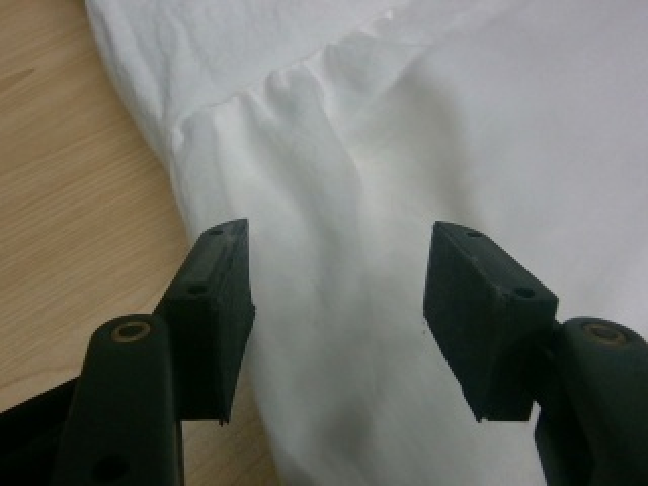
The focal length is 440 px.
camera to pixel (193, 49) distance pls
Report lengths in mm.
Estimated at 201 millimeters.
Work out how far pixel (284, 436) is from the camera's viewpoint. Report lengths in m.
It's roughly 0.117 meters from the lens.
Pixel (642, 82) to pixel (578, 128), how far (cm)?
approx 3.9 centimeters
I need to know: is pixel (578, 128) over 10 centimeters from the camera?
yep
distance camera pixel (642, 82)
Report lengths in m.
Looks like 0.185 meters.
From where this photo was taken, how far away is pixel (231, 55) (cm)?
19.9 centimeters from the camera.
